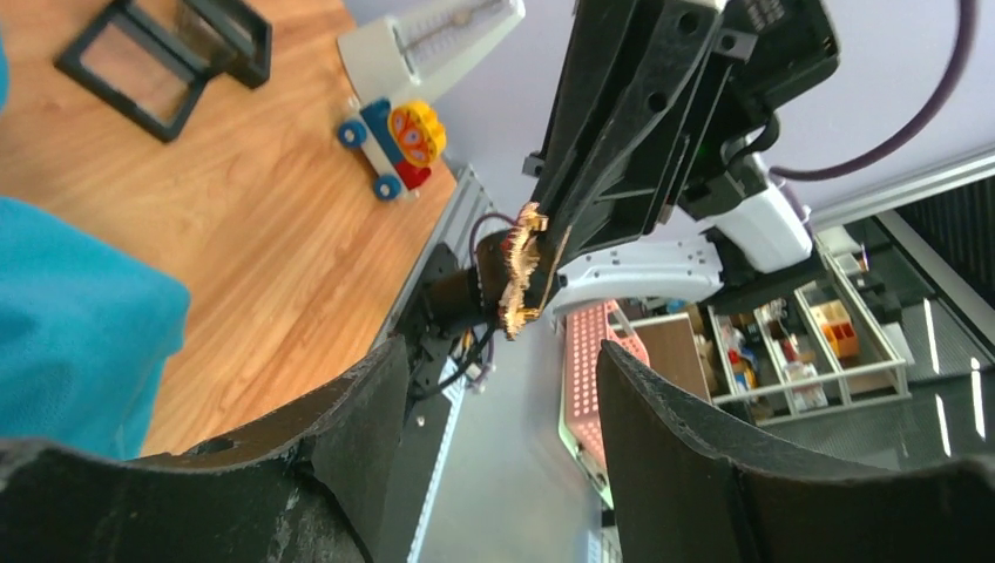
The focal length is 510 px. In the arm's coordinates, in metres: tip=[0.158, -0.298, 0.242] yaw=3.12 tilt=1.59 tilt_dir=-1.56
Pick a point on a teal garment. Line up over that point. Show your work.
Teal garment: at (92, 307)
Where the gripper would land: (97, 490)
Error right in the image ~ -0.069 m
Error up in the image ~ 0.015 m
Image right, in the arm's axes = (cos(yaw), sin(yaw)) = (cos(3.12), sin(3.12)) = (-1.000, 0.022)
Image up, in the arm's axes = (-sin(yaw), cos(yaw)) = (-0.022, -1.000)
Move = error right * image right + error up * image up = -0.069 * (-1.000, 0.022) + 0.015 * (-0.022, -1.000) = (0.069, -0.017) m
New position = tip + move = (0.158, -0.298) + (0.069, -0.017) = (0.227, -0.315) m
Length of the move = sqrt(0.069**2 + (-0.017)**2) = 0.071 m
Lined up to begin with (within 0.02 m)? 0.071 >= 0.02, so no
